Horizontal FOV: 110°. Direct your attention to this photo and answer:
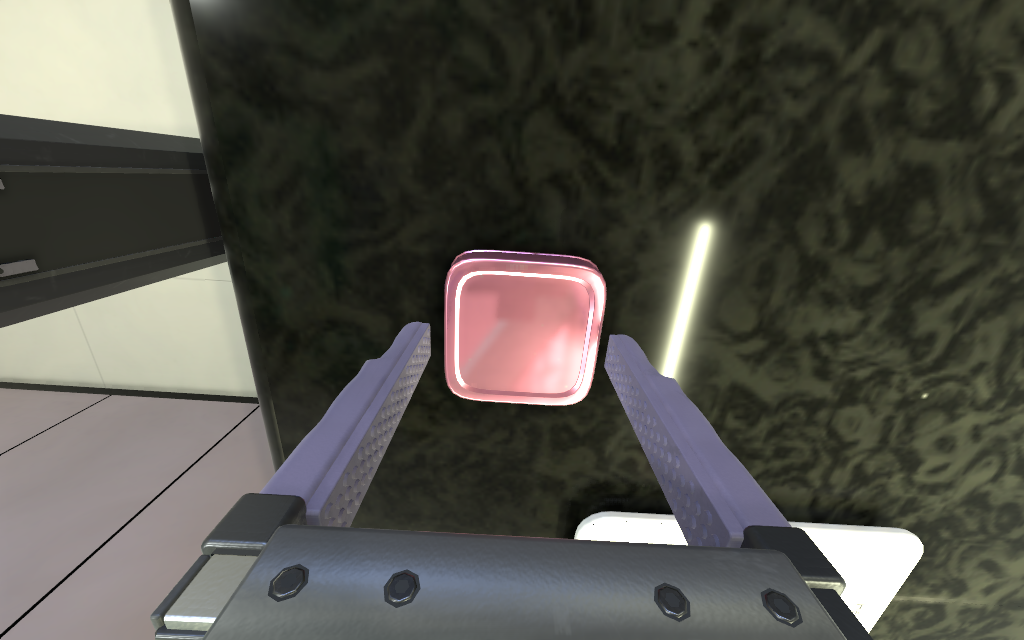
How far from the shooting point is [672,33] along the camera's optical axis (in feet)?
0.481

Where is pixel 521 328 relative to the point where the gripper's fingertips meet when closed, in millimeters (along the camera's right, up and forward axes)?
(1, 7, 8)

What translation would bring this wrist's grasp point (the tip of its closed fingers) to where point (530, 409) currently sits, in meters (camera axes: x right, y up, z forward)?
(0.008, -0.041, 0.046)

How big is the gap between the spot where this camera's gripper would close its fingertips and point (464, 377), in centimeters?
3.8

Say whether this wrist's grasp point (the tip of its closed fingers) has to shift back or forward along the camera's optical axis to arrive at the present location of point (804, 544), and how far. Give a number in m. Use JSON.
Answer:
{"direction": "back", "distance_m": 0.099}

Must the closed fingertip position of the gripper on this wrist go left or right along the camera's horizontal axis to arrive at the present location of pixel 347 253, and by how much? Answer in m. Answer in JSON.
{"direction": "left", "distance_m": 0.085}

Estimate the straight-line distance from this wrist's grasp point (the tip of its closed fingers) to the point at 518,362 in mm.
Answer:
18

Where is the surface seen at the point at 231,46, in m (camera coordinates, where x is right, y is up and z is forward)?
(-0.116, 0.113, 0.150)

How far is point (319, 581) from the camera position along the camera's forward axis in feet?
0.162

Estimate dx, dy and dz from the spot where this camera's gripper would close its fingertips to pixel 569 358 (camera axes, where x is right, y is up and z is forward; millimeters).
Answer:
(26, -8, 14)

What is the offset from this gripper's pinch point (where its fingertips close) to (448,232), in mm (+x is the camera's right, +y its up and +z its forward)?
(-34, 54, 9)

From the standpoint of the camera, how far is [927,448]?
22.1cm

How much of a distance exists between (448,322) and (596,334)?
7.2cm

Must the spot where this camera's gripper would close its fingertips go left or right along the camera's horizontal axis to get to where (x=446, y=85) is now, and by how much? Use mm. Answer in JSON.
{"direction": "left", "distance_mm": 31}

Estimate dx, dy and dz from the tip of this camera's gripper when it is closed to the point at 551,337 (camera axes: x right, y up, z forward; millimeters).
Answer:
(16, 3, 10)

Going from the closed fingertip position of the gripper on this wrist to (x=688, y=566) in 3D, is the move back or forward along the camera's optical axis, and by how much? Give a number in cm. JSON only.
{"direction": "back", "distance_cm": 11.3}

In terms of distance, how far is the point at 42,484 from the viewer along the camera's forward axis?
83.1 cm

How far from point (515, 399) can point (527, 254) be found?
0.245 feet

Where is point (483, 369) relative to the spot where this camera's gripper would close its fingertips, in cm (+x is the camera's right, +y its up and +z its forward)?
(-1.8, -1.4, 1.7)
